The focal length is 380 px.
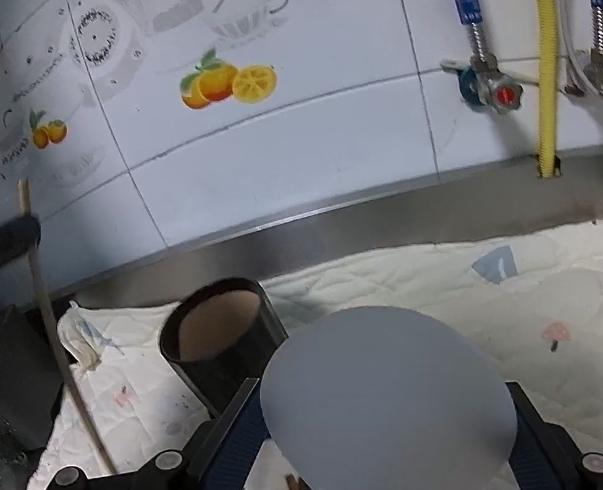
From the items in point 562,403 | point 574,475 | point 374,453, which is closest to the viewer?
point 574,475

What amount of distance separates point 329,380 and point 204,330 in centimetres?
25.4

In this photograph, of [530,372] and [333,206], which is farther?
[333,206]

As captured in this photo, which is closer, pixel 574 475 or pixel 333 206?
pixel 574 475

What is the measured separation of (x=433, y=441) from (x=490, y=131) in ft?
1.132

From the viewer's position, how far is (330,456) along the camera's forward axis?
10.1 centimetres

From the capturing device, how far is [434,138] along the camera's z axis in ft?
1.176

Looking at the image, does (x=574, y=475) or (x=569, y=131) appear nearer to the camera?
(x=574, y=475)

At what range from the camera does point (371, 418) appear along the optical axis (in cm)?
10.1

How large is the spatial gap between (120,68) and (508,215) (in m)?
0.449

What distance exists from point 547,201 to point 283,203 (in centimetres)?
29.1

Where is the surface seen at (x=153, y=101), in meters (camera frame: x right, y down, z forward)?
(-0.163, -0.153, 0.364)

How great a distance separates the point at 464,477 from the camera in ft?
0.285

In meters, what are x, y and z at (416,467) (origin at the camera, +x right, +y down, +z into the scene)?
(0.031, 0.064, 0.092)

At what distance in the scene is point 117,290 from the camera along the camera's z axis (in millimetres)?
468

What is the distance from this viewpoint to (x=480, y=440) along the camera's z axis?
0.088 meters

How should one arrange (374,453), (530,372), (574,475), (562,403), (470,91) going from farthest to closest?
(470,91), (530,372), (562,403), (374,453), (574,475)

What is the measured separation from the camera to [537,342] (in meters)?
0.278

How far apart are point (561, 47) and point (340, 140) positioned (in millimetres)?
248

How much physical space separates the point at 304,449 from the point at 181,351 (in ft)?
0.802

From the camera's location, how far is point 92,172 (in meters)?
0.411

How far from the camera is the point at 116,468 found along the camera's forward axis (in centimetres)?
32.9

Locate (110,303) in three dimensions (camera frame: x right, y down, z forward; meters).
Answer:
(-0.270, 0.072, 0.480)
